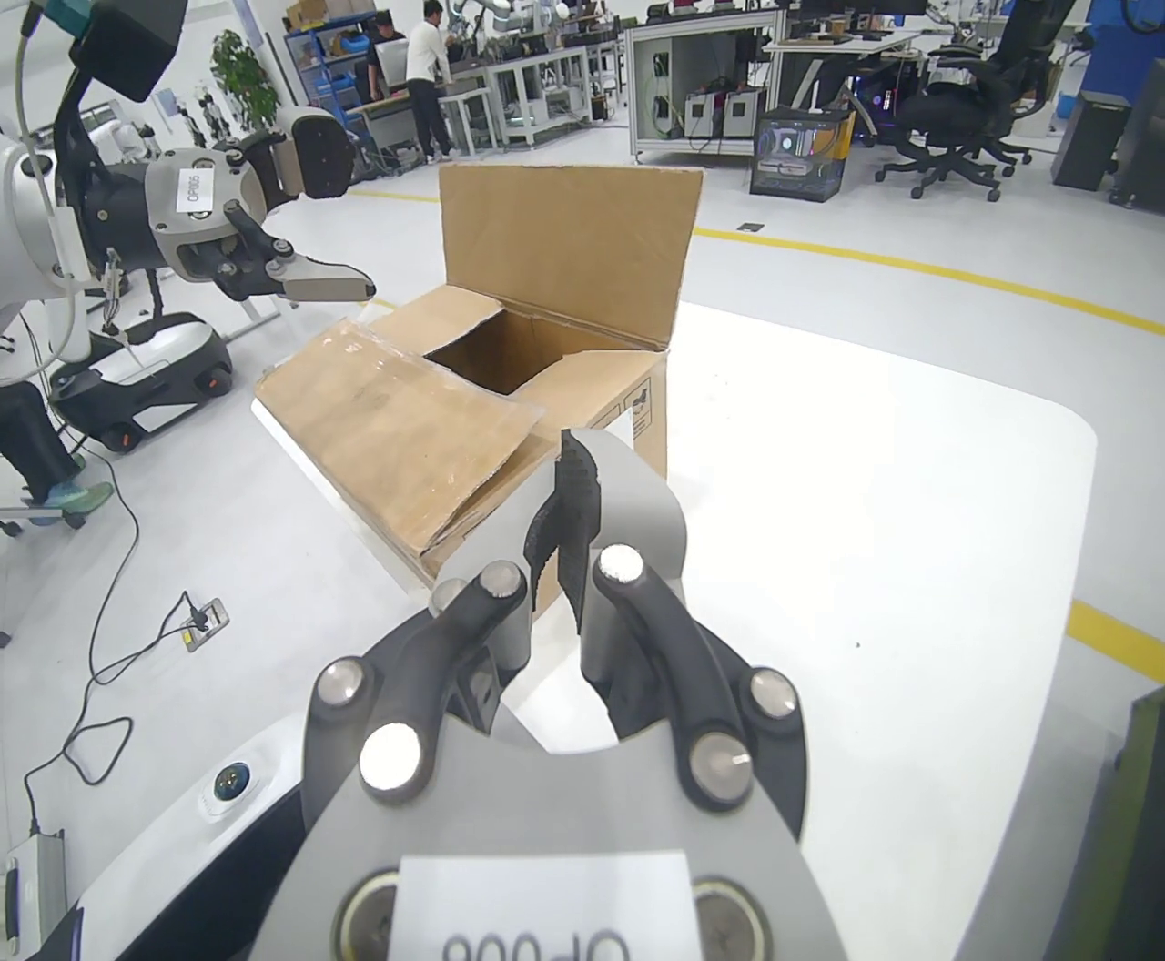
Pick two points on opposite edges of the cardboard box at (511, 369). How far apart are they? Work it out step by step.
True size ≈ 31.0 cm
Edges: (376, 529), (682, 169)
Size in the image = √((682 − 376)² + (529 − 169)²) = 472 px
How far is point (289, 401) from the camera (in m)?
0.378
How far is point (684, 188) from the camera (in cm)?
28.1
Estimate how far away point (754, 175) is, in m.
2.648
